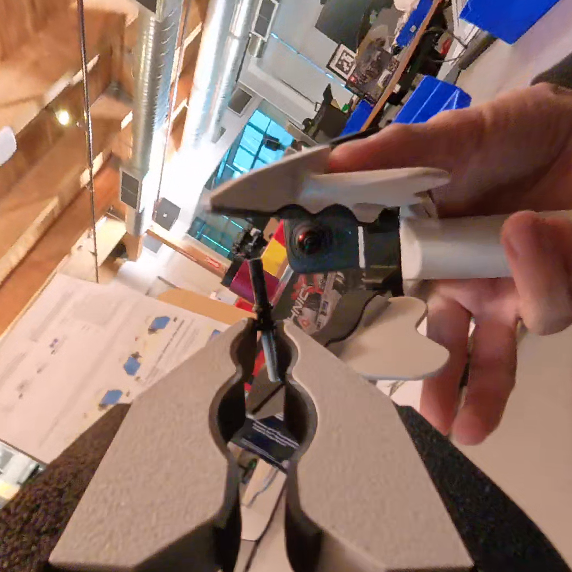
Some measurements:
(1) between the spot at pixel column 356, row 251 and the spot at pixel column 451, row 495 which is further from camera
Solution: It would be the spot at pixel column 356, row 251.
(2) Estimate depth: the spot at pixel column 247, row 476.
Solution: Approximately 71.8 centimetres.
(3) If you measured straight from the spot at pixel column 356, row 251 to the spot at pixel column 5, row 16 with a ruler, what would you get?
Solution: They're about 451.4 centimetres apart.
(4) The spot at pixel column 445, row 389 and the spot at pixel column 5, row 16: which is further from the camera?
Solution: The spot at pixel column 5, row 16, it's more distant.
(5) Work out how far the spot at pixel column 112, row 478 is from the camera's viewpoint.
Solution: Approximately 7.1 centimetres.
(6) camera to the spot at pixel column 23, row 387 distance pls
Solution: That's 59.9 centimetres.
